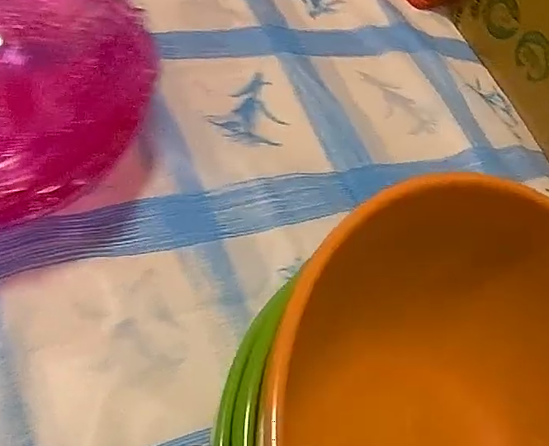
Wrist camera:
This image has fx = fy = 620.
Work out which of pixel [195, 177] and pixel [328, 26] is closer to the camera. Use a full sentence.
For pixel [195, 177] versus pixel [328, 26], closer to the camera is pixel [195, 177].
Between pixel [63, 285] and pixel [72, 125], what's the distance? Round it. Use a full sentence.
distance from pixel [63, 285] to pixel [72, 125] is roughly 8 cm
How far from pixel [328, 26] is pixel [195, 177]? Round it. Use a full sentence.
Taking depth into account, pixel [195, 177] and pixel [328, 26] are 19 cm apart.
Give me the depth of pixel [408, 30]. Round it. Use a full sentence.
The distance between the lens and pixel [408, 30] is 46 cm.
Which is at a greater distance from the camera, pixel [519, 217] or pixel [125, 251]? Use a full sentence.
Of pixel [519, 217] and pixel [125, 251], the one sitting further away is pixel [125, 251].
